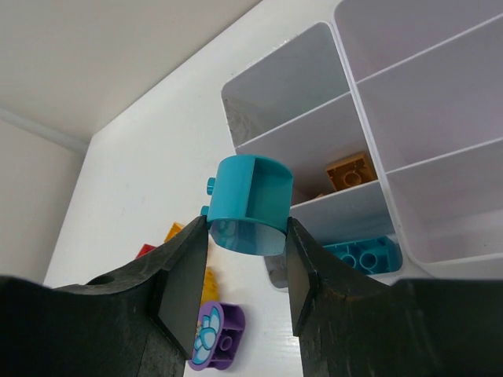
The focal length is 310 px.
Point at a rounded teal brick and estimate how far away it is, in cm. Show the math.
Pixel: (250, 206)
Edge pixels: (211, 199), (289, 210)
Size in pixels = √((289 − 211)² + (210 − 199)²) = 79 px
Actual size ≈ 3.6 cm
Depth = focal length × actual size / size in pixels = 310 × 3.6 / 79 = 14.1 cm
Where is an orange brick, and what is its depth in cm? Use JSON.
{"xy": [351, 170], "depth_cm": 23.3}
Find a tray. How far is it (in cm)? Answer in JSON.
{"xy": [354, 82], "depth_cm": 17.7}
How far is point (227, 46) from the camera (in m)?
0.560
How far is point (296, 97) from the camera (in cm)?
24.7
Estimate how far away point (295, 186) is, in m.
0.280
